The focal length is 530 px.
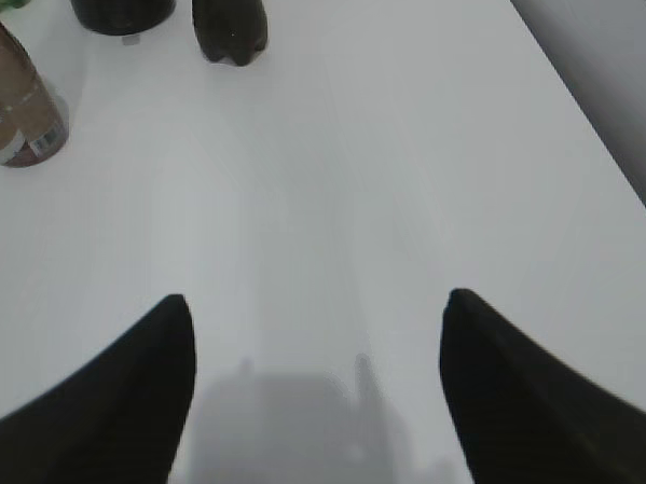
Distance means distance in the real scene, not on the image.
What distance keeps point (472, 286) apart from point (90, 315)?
222 millimetres

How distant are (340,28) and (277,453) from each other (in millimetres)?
363

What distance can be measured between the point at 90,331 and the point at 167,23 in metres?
0.306

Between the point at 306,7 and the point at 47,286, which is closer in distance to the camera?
the point at 47,286

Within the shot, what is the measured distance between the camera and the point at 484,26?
47.1 centimetres

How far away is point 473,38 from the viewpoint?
1.513 feet

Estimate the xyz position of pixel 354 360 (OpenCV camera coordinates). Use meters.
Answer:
(0.017, 0.064, 0.288)

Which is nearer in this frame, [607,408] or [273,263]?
[607,408]

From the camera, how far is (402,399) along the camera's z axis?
0.275 metres

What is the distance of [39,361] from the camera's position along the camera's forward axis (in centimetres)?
29.0

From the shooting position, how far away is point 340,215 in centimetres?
34.6

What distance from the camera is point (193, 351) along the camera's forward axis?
0.120 meters

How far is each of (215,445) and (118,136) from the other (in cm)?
24.0

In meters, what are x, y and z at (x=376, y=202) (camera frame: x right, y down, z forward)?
(0.036, -0.027, 0.352)

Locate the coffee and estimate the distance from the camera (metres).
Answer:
[16, 98], 0.327 metres

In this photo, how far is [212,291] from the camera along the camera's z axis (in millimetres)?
313

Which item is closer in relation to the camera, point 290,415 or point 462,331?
point 462,331

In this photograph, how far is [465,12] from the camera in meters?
0.485
